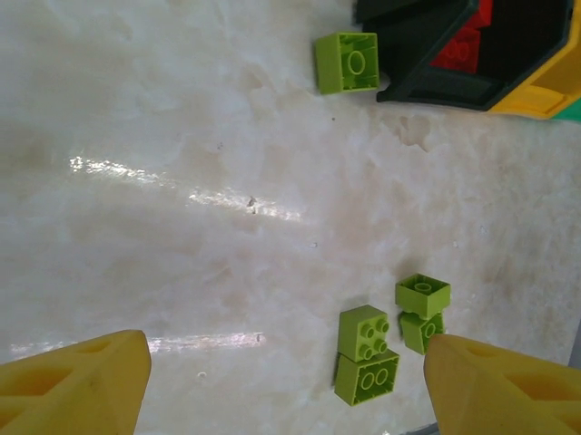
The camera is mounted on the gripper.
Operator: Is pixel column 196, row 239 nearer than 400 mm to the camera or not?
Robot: Yes.
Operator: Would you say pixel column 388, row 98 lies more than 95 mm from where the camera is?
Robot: Yes.
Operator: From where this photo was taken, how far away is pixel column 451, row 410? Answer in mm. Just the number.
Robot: 81
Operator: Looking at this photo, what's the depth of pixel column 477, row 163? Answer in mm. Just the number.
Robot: 345
